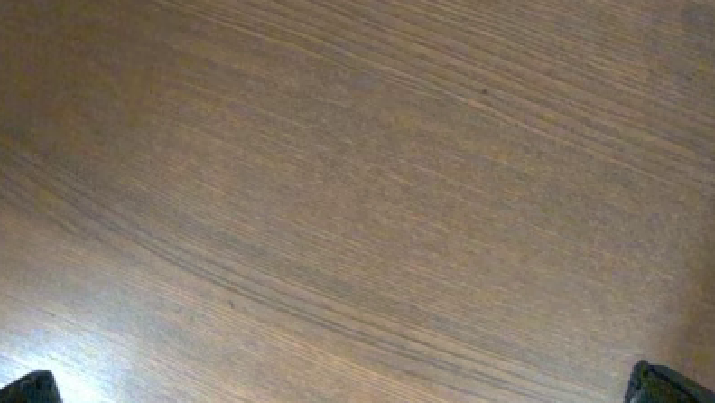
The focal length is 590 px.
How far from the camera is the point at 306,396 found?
0.39 m

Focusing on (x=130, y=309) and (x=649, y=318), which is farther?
(x=130, y=309)

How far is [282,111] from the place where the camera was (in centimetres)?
38.2

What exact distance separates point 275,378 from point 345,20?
0.24 metres

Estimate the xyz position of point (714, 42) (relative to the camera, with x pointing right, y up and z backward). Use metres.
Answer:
(0.212, 0.094, -0.345)

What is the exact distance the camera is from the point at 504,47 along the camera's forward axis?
0.36 metres

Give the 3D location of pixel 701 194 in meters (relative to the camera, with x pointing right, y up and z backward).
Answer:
(0.206, 0.004, -0.350)

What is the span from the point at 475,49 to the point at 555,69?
50 mm

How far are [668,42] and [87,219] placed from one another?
393 millimetres

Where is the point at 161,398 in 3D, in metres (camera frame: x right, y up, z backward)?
(-0.135, -0.135, -0.403)

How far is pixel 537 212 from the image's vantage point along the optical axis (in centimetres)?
36.3

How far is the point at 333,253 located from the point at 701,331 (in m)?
0.23

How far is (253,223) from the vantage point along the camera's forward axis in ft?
1.27

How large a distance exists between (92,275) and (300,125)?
0.590 feet

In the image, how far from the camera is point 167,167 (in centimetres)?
39.4

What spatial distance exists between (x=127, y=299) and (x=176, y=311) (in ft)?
0.12

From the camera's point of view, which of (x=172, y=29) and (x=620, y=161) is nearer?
(x=620, y=161)

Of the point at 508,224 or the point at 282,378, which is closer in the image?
the point at 508,224

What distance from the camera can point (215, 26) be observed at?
385 millimetres

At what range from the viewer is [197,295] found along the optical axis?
39.6cm

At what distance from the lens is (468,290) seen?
0.37 meters
